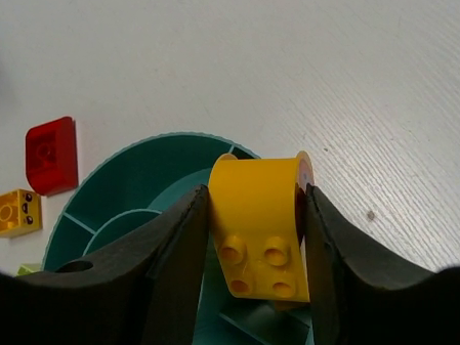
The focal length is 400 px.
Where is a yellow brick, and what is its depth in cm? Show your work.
Location: (13, 211)
Opposite edges: (14, 190), (14, 235)
Size in pixels = 235 − 190 = 45 px
Real size ≈ 3.6 cm
Depth = focal length × real size / size in pixels = 400 × 3.6 / 45 = 32.0 cm
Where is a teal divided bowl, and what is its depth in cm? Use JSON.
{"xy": [250, 344], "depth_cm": 18.3}
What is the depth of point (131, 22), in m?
0.364
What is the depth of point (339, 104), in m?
0.293
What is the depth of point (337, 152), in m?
0.285
